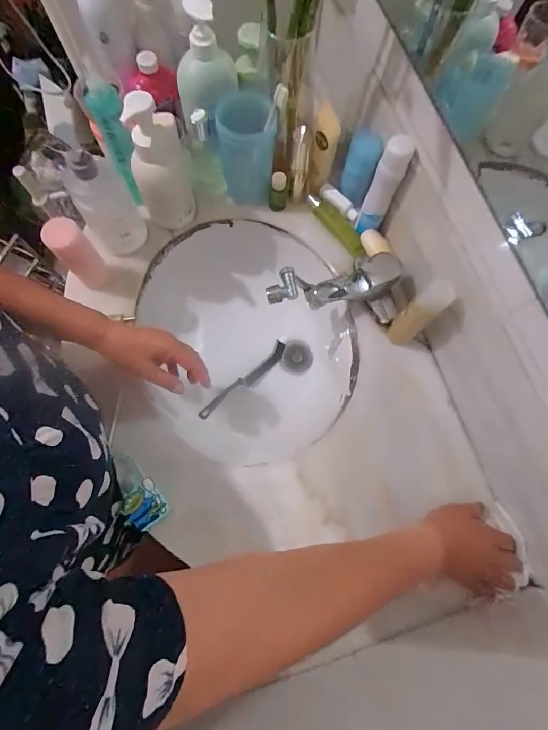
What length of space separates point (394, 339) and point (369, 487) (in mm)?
223

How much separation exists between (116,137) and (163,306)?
0.275 meters

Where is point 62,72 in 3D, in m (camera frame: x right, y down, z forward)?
(-0.458, -0.634, 0.785)

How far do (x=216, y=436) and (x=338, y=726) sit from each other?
1.251 feet

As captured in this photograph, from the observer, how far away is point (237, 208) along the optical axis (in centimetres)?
62.5

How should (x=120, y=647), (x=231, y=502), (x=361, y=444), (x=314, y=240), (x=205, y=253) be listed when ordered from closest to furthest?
(x=120, y=647) → (x=231, y=502) → (x=361, y=444) → (x=314, y=240) → (x=205, y=253)

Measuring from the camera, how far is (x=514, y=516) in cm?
47.0

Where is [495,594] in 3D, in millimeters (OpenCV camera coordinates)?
(285, 295, 465)

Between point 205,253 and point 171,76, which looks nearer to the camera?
point 171,76

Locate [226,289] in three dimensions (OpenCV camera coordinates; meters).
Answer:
(-0.092, -0.145, 0.700)

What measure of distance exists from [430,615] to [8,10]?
1244 millimetres

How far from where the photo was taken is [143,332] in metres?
0.466

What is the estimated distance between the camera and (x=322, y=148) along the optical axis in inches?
21.15

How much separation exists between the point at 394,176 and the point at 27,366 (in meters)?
0.491

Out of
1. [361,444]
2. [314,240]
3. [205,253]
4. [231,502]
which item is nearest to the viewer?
[231,502]

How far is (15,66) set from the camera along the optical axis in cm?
80.5

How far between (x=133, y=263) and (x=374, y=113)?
16.77 inches

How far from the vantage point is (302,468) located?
1.727ft

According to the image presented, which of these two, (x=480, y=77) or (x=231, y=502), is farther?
(x=480, y=77)

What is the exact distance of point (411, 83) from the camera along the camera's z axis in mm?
447

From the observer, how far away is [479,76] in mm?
572

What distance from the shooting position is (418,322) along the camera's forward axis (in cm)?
52.9

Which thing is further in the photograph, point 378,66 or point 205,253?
point 205,253
